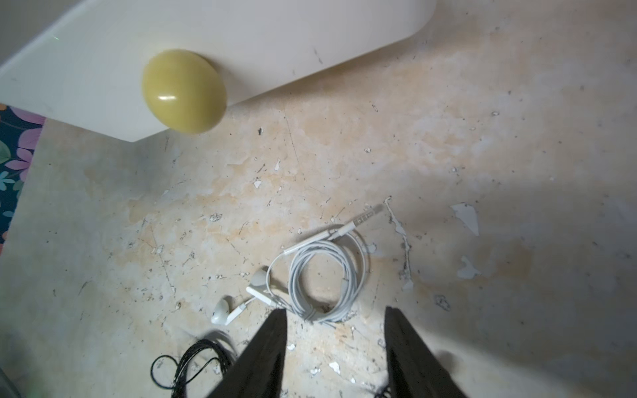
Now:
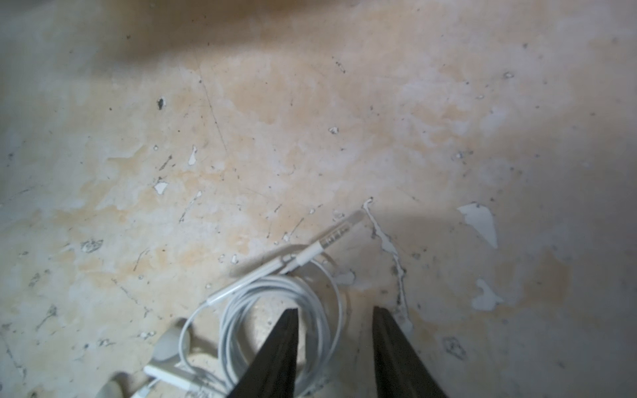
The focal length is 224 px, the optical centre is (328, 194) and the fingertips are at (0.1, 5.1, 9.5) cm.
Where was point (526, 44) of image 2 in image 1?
[510, 91]
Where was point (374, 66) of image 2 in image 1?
[398, 107]
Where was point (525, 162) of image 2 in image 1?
[503, 176]
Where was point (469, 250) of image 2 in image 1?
[457, 236]
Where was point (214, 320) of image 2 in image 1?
[284, 269]
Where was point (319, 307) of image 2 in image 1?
[351, 264]
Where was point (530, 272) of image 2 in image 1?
[502, 254]
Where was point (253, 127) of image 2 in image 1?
[315, 147]
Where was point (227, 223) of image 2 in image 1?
[296, 208]
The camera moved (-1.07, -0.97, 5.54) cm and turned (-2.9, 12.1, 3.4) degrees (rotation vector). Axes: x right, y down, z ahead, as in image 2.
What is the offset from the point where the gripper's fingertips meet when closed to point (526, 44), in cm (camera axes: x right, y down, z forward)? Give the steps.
Match in image 1: (510, 91)
Lens distortion: small
With the camera's turn undone = (510, 91) rotated by (2.9, -12.1, -3.4) degrees = (440, 83)
Parallax in x = 440 - 526 = -86 px
Pixels from centre = 440 - 328 = 112 px
Depth = (focal length * move right - pixels from centre * move ahead) / parallax = (224 * (-1.07) - 112 * 5.54) / (-86) = (-239.68 - 620.48) / (-86) = -860.16 / (-86) = 10.0 cm
Right of the camera ~ 8.9 cm
Down from the camera ~ -6.3 cm
From the fingertips = (right, down, depth) - fingertips = (8.9, -6.3, 10.0) - (0.1, 5.1, 9.5) = (8.8, -11.4, 0.5) cm
Between the fingers? no
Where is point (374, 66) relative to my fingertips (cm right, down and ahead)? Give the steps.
Match in image 1: (398, 107)
Lens distortion: small
With the camera's turn undone = (398, 107) rotated by (2.9, -12.1, -3.4) degrees = (344, 95)
Parallax in x = 344 - 374 = -30 px
Pixels from centre = 344 - 328 = 16 px
Depth = (focal length * move right - pixels from centre * move ahead) / parallax = (224 * (-1.07) - 16 * 5.54) / (-30) = (-239.68 - 88.64) / (-30) = -328.32 / (-30) = 10.9 cm
Right of the camera ~ 2.3 cm
Down from the camera ~ -5.7 cm
From the fingertips = (right, down, depth) - fingertips = (2.3, -5.7, 10.9) - (0.1, 5.1, 9.5) = (2.2, -10.8, 1.4) cm
Between the fingers? no
